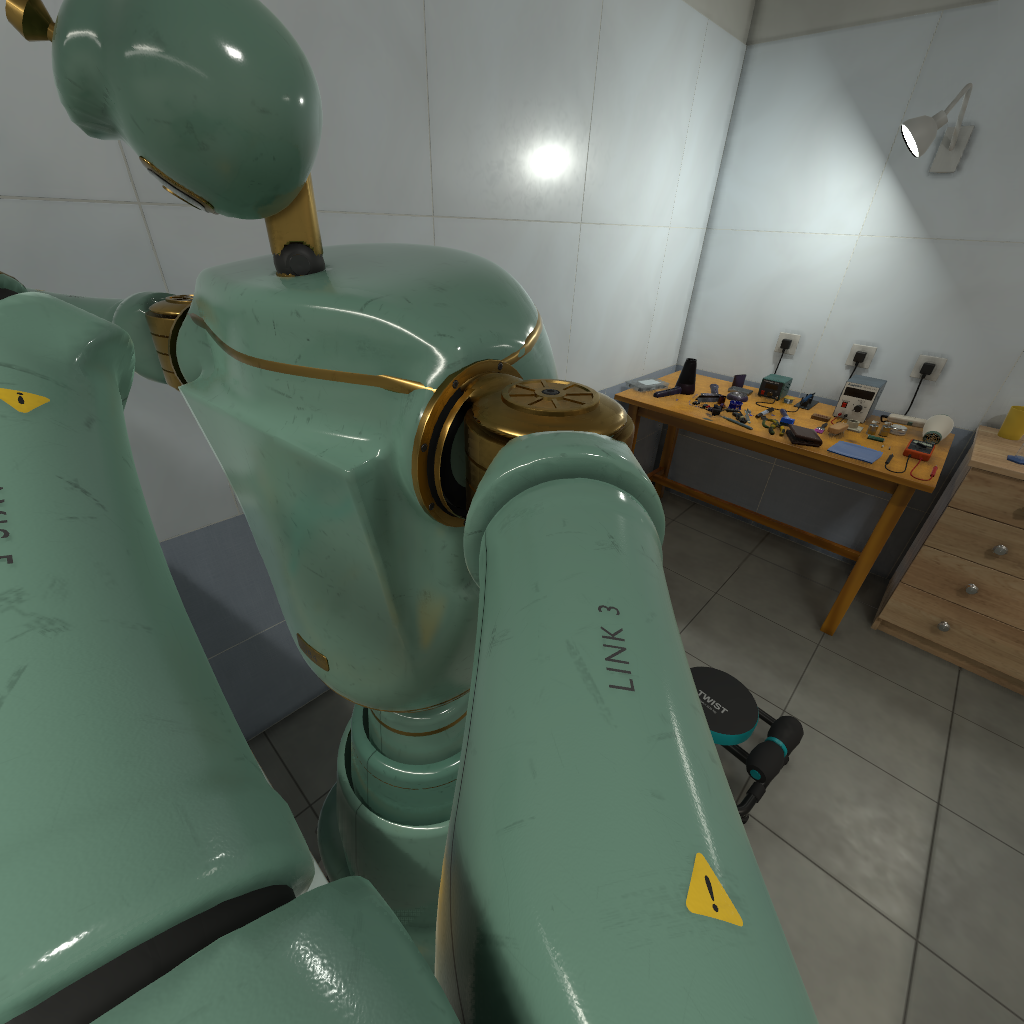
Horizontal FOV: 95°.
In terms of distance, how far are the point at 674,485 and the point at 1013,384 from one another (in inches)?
48.60

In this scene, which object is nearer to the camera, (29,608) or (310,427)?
(29,608)

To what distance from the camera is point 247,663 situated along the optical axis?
1.25 m

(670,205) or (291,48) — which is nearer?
(291,48)

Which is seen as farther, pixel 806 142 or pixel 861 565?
pixel 806 142

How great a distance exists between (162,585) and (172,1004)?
8.3 centimetres

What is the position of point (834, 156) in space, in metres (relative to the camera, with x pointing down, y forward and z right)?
(-1.316, 1.725, 1.193)

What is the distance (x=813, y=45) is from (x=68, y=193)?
2.31m

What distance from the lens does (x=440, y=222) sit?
45.42 inches

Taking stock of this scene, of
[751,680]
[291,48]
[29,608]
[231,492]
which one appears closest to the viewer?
[29,608]

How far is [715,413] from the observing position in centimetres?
179.9

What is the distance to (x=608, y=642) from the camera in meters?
0.13

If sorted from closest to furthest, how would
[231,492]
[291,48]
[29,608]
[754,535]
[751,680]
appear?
1. [29,608]
2. [291,48]
3. [231,492]
4. [751,680]
5. [754,535]

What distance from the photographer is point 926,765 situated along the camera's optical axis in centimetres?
137.0

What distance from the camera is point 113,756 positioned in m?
0.07

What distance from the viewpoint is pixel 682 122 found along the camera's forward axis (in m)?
1.68

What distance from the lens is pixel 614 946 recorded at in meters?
0.07

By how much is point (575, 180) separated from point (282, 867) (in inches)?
68.24

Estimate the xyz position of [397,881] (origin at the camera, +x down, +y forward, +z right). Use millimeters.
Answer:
(586, 740, -182)

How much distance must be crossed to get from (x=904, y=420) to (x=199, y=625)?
236.2cm

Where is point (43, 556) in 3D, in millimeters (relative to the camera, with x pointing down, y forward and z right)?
(9, 91, -91)

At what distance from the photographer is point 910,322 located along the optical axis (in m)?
1.75

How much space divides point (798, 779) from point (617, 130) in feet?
6.63
